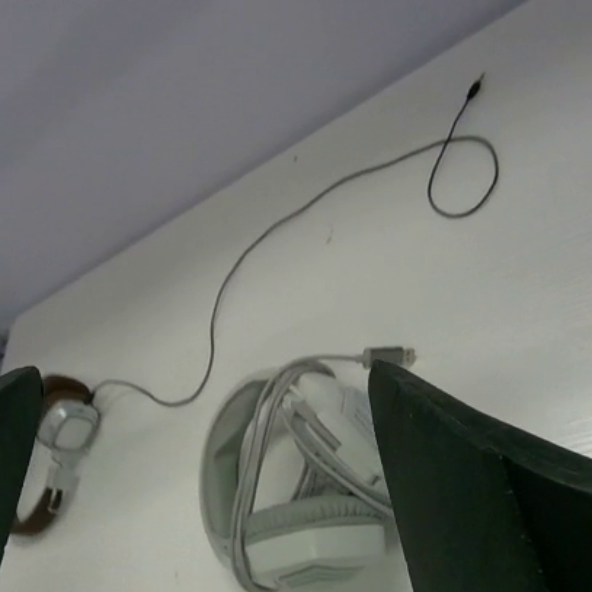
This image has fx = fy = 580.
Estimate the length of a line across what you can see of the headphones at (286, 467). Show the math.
Real size ≈ 15.6 cm
Edge pixels: (267, 378), (312, 583)
Apparent size = sqrt((312 - 267)^2 + (583 - 378)^2) = 210 px
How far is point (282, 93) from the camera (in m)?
0.716
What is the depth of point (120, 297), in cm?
86.0
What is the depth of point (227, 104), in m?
0.726
